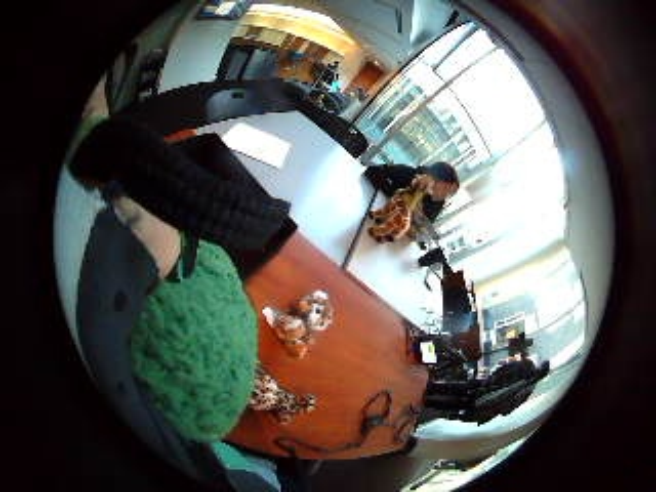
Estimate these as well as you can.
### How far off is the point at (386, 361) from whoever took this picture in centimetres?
44.2 centimeters

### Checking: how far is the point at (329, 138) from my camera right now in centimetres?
93.0 centimeters

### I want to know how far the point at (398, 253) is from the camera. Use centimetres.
75.1 centimeters

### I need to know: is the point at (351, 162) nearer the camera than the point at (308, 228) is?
nope

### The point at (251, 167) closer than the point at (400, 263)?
yep

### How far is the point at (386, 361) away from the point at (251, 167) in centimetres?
84.3 centimeters

